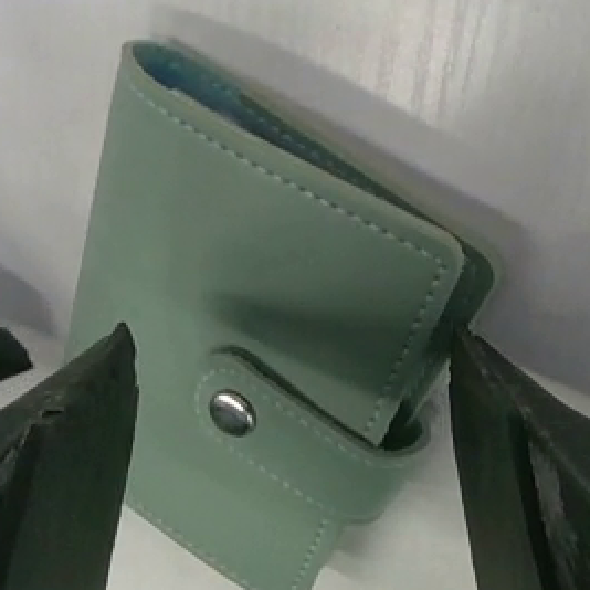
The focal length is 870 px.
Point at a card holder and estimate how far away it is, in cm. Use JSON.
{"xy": [292, 301], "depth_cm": 15.2}
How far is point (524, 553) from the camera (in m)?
0.094
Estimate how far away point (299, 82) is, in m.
0.156
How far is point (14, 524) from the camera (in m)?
0.091
